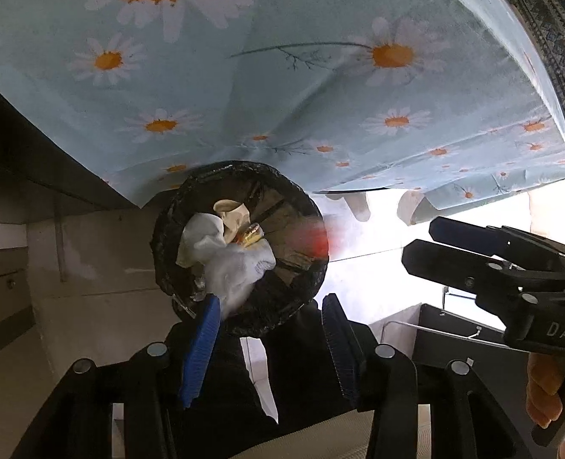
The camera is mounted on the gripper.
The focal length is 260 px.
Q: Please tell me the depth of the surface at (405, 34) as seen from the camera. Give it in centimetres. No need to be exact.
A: It's 8 cm away.
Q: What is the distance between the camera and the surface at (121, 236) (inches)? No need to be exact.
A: 29 in or so.
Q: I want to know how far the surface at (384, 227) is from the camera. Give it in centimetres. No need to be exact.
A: Looks like 114 cm.
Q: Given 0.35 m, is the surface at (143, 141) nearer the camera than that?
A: Yes
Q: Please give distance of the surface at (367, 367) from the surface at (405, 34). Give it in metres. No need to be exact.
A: Around 0.13 m, point to point.
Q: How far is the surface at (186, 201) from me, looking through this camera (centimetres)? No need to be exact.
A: About 35 cm.
